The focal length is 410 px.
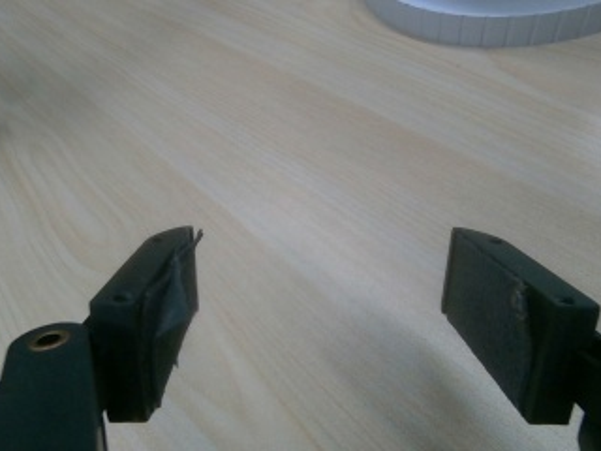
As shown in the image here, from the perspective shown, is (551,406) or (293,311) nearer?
(551,406)

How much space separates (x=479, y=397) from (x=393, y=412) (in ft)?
0.084

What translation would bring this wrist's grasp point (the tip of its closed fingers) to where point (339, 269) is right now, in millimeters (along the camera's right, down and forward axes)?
(10, 10, 41)

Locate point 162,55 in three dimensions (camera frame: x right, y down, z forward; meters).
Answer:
(-0.088, -0.108, 0.255)

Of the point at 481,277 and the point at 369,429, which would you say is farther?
the point at 369,429

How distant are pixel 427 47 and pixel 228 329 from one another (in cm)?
16.9

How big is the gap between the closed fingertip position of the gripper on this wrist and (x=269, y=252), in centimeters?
5.3

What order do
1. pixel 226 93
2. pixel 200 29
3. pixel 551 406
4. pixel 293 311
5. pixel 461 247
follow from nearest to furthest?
pixel 551 406 < pixel 461 247 < pixel 293 311 < pixel 226 93 < pixel 200 29

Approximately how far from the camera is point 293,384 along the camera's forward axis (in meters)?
0.134

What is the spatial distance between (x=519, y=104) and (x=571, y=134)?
0.98 inches

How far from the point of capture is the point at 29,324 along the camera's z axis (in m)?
0.165

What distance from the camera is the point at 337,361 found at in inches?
5.34

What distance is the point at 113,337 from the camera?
0.064 meters

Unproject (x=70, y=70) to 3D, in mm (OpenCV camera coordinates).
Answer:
(-156, -105, 268)

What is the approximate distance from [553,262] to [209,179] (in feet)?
0.464

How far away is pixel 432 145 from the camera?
0.176m

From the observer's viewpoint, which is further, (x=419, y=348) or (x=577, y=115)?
(x=577, y=115)

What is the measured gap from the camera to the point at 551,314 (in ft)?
0.227

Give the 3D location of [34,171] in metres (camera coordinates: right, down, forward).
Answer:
(-0.147, -0.029, 0.217)

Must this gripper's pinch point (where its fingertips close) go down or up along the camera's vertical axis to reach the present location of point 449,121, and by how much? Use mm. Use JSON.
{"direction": "up", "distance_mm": 52}

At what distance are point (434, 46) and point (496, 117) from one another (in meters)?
0.058

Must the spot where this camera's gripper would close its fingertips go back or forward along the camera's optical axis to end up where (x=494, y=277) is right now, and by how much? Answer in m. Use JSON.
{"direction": "back", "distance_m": 0.030}

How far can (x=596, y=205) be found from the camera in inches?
5.84

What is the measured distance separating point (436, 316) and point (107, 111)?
0.209 meters

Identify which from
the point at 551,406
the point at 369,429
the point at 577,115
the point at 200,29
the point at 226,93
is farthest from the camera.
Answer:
the point at 200,29

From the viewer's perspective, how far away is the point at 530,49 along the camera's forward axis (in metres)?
0.195

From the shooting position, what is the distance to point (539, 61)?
0.190 meters
